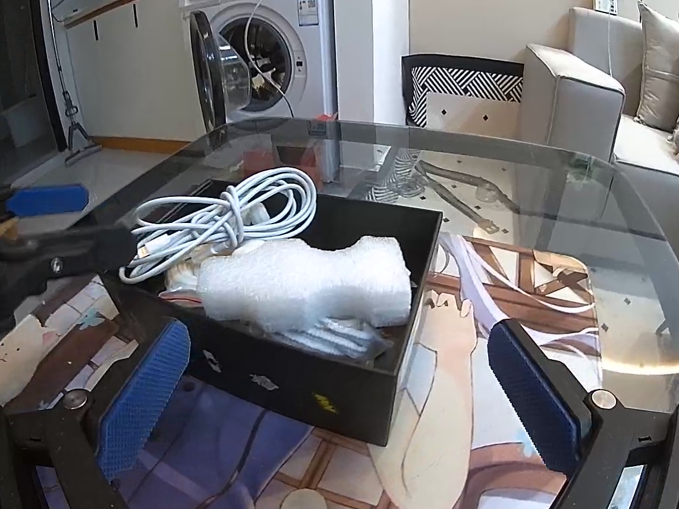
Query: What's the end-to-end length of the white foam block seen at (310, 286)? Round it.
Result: roughly 0.09m
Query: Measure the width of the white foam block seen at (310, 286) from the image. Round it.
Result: roughly 0.04m
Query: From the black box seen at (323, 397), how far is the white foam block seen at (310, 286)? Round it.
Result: roughly 0.05m
